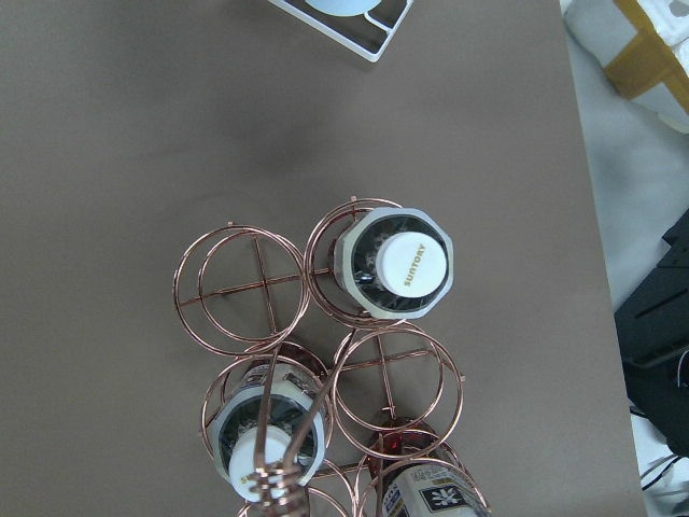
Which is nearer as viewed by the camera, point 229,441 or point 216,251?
point 229,441

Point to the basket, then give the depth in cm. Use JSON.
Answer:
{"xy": [259, 287], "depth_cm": 45.1}

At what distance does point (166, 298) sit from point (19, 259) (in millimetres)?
136

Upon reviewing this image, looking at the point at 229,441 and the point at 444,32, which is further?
the point at 444,32

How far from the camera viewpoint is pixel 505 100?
0.448m

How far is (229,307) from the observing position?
0.450 meters

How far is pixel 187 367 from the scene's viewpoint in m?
0.449

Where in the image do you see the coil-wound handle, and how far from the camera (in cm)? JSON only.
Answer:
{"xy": [278, 478], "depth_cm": 23.5}

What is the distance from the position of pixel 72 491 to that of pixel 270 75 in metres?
0.414

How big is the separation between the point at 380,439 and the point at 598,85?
0.413m

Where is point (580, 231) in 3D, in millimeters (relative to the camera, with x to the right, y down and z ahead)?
(211, -27, 449)

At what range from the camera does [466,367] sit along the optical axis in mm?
450

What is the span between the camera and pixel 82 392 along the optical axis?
449 millimetres

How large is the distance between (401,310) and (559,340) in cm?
24.6

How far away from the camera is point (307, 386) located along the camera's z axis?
322mm

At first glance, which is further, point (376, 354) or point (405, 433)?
point (376, 354)

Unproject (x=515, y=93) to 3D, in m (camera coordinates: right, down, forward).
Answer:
(0.152, -0.151, 0.448)

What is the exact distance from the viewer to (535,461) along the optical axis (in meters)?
0.451

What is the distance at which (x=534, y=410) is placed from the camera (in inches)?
17.74
